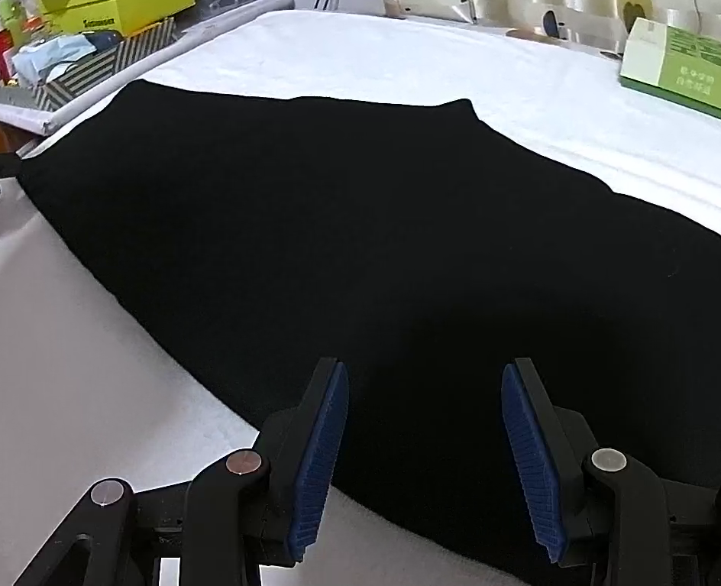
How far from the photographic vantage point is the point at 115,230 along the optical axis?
0.252 m

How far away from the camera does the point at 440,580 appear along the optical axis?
0.129 meters

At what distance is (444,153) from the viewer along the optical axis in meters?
0.261

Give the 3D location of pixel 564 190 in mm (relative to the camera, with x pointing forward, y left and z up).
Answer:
(228, -107, 53)

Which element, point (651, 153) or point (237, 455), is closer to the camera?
point (237, 455)

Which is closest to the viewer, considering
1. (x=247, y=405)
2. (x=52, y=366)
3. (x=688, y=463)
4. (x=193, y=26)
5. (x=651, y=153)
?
(x=688, y=463)

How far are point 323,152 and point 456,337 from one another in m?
0.154

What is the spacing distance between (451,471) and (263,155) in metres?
0.220

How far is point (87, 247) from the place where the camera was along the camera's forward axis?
247 mm

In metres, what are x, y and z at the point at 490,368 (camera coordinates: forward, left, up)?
(0.167, -0.047, -0.028)

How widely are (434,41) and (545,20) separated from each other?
6.26 inches

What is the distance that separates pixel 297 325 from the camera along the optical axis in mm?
193

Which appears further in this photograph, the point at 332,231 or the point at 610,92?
the point at 610,92

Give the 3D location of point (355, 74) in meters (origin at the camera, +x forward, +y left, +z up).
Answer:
(0.384, 0.008, 0.191)

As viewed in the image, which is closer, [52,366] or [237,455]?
[237,455]

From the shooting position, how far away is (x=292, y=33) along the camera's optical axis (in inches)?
18.98

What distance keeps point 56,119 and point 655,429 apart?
618 millimetres

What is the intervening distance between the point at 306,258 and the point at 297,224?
0.026 m

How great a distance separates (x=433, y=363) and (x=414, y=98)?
244mm

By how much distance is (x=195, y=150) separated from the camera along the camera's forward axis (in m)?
0.299

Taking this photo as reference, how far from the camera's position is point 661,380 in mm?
151

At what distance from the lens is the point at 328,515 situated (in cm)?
14.8

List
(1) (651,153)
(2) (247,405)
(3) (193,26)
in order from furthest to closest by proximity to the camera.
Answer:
(3) (193,26) > (1) (651,153) > (2) (247,405)
